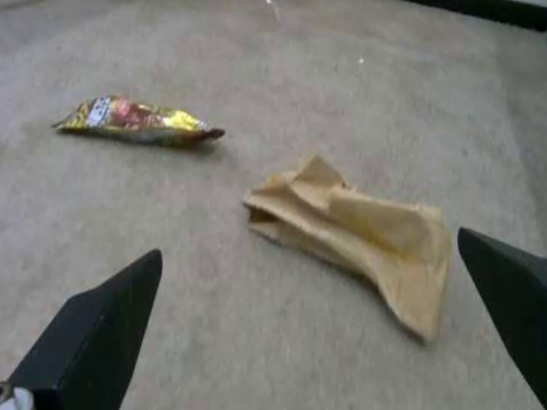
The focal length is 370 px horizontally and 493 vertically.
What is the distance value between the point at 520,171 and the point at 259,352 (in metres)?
0.425

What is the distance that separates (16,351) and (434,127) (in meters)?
0.549

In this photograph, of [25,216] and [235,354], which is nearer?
[235,354]

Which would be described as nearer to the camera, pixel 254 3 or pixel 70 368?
pixel 70 368

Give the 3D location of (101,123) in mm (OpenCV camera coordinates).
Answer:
(-219, -78, 480)

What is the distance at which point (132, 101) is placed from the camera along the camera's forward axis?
50.6 cm

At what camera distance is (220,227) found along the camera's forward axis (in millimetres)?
374

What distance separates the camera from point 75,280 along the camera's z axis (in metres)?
0.318

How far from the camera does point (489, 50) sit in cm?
84.9

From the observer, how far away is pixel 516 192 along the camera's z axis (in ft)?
1.513

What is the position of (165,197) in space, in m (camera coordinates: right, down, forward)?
(-0.115, -0.006, 0.402)

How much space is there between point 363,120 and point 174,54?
0.355 m

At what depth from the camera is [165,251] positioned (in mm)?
347

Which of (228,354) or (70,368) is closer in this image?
(70,368)

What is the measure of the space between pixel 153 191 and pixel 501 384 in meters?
0.348

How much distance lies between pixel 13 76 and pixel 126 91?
175mm

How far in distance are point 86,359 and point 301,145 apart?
43.3 centimetres

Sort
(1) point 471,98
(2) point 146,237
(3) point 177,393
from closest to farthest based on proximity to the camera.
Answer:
(3) point 177,393 → (2) point 146,237 → (1) point 471,98

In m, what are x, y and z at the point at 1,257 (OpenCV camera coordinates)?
(-0.238, 0.035, 0.329)

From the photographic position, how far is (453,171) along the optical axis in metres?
0.484

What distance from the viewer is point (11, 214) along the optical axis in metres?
0.367

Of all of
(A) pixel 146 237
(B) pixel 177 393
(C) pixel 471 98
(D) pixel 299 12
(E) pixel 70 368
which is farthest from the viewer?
(D) pixel 299 12

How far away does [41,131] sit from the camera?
1.554 feet
